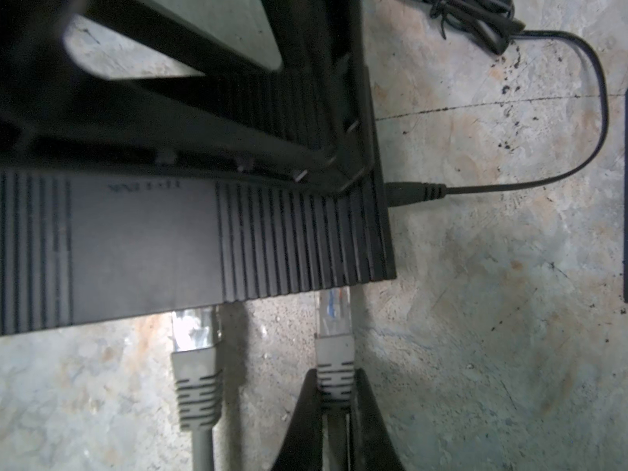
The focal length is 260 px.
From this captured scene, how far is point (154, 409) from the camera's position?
98mm

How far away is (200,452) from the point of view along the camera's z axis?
8.4cm

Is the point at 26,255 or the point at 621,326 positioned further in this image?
the point at 621,326

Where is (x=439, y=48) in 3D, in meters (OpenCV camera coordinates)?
(0.058, -0.081, 0.117)

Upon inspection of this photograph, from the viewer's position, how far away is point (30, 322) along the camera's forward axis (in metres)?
0.077

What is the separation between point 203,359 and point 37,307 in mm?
44

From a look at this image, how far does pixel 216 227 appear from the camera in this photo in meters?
0.078

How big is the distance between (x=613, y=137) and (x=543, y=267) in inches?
2.90

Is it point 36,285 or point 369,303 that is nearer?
point 36,285

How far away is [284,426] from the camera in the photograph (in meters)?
0.099

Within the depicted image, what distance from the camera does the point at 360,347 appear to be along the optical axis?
0.103m

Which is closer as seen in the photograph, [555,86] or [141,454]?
[141,454]

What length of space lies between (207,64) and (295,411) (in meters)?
0.104

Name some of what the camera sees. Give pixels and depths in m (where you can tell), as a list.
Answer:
- black barrel plug [412, 191]
- switch [143, 244]: 0.078 m

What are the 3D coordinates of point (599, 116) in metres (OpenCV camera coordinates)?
(0.140, -0.055, 0.117)

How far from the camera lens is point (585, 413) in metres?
0.103

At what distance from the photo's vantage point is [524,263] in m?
0.109

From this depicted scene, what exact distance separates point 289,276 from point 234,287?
0.051 ft
